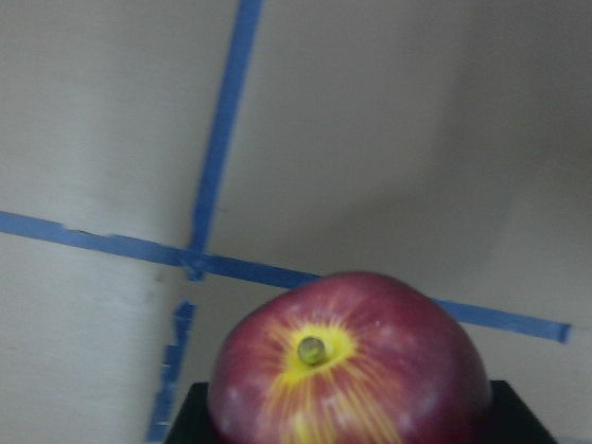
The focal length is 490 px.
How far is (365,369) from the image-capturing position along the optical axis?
12.7 cm

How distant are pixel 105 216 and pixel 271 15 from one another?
11.8 cm

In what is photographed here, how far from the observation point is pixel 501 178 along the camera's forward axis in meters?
0.23

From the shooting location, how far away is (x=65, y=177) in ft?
0.74

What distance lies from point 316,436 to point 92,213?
0.526 feet

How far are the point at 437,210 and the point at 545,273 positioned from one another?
66mm

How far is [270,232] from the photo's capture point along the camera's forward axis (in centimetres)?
23.6

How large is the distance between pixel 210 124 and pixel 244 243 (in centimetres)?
5.8

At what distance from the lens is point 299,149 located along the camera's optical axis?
8.93 inches

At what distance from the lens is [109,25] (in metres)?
0.21

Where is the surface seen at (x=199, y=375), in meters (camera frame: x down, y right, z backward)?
(0.078, -0.049, -0.252)

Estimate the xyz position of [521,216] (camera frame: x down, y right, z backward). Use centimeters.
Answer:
(-0.3, 11.0, -23.7)

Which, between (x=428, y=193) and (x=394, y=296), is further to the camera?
(x=428, y=193)

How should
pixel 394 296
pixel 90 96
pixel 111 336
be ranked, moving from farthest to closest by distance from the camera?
pixel 111 336, pixel 90 96, pixel 394 296

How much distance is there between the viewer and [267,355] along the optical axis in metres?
0.14

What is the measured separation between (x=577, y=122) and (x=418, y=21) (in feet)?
0.29

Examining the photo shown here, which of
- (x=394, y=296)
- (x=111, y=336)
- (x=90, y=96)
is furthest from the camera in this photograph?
(x=111, y=336)

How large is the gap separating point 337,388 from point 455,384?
31mm

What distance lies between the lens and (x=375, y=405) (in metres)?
0.12

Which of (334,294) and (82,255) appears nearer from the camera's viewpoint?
(334,294)

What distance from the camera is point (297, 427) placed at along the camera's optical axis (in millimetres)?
120

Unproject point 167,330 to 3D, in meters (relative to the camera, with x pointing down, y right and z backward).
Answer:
(0.054, -0.064, -0.246)
